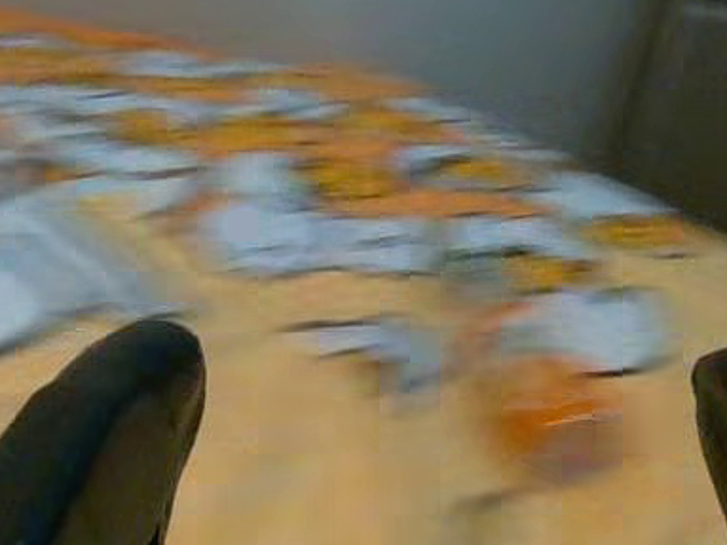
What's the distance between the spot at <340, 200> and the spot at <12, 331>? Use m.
0.386 m.
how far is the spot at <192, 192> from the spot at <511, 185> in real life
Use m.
0.365 m.
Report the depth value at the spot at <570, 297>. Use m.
0.558 m.
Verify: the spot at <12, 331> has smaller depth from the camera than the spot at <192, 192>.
Yep.
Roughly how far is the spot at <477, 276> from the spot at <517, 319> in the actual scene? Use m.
0.070 m.
